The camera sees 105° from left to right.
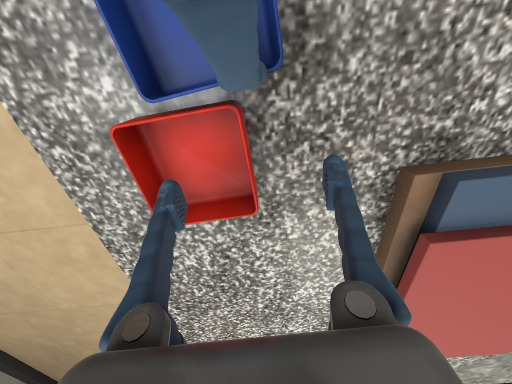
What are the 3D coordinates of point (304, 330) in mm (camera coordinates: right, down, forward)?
(114, 325, 458)

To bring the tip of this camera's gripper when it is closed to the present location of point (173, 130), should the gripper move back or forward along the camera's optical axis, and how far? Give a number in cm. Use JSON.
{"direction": "forward", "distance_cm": 3.9}

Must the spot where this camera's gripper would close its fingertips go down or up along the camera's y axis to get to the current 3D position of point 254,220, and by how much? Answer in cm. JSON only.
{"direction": "down", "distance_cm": 5.0}

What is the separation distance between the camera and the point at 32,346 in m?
2.354

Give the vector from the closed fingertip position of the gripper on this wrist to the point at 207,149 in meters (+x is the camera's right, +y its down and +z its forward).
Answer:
(-0.052, -0.041, 0.051)

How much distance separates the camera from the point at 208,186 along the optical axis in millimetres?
252

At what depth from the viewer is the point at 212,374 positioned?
0.046m

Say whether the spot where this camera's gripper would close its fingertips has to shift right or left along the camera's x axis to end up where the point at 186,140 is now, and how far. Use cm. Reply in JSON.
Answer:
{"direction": "left", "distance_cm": 7.5}

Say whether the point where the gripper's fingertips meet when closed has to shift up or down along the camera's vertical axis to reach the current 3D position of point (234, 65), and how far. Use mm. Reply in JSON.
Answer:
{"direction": "up", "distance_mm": 51}

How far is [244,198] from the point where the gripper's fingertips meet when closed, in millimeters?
81

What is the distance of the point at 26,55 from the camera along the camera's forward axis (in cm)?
18.1

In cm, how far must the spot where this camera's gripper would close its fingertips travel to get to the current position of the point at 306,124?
9.9

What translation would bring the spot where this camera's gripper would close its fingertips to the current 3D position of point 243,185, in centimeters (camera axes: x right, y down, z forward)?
(-1.2, 0.0, 7.6)

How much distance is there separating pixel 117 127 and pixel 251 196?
15.7 cm

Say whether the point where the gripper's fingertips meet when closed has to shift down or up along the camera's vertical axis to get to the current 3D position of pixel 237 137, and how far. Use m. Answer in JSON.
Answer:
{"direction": "up", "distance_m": 0.053}

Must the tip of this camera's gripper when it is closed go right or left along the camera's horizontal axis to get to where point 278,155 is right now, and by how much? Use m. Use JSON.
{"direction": "right", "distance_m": 0.031}

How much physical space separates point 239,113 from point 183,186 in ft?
0.426

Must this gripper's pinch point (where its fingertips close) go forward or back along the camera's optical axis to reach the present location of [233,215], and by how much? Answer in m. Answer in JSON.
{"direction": "forward", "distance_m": 0.051}

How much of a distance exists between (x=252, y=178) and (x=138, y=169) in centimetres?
12.0

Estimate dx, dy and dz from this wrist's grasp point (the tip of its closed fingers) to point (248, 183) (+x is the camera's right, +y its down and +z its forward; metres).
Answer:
(-0.006, -0.003, 0.075)
